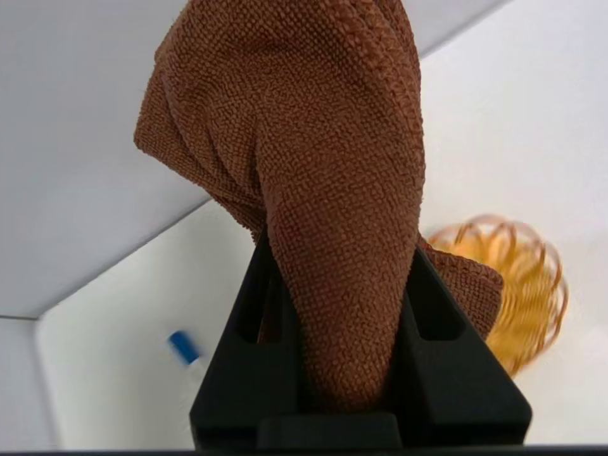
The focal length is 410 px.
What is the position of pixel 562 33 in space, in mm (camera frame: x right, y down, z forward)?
(263, -198, 414)

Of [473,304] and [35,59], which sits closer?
[473,304]

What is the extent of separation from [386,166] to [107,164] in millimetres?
346

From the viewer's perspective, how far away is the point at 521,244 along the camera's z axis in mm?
335

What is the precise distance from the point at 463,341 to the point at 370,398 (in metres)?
0.02

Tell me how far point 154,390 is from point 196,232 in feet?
0.59

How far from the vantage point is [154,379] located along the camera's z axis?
0.45m

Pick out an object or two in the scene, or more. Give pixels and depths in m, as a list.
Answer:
- cloth [312,158]: 0.081 m

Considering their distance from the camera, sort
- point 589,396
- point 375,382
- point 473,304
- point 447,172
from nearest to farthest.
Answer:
point 375,382, point 473,304, point 589,396, point 447,172

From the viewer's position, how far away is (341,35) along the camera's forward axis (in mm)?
79

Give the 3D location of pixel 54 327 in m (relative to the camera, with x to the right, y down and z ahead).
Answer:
(-0.316, 0.125, 0.508)

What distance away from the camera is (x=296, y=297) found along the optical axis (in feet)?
0.26

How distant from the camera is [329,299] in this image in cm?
7.6

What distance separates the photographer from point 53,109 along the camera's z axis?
0.961 feet

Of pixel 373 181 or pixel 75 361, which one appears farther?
pixel 75 361

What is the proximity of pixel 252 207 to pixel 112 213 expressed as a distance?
1.161 ft

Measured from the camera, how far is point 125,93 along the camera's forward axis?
12.22 inches

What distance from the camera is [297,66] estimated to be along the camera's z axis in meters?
0.09
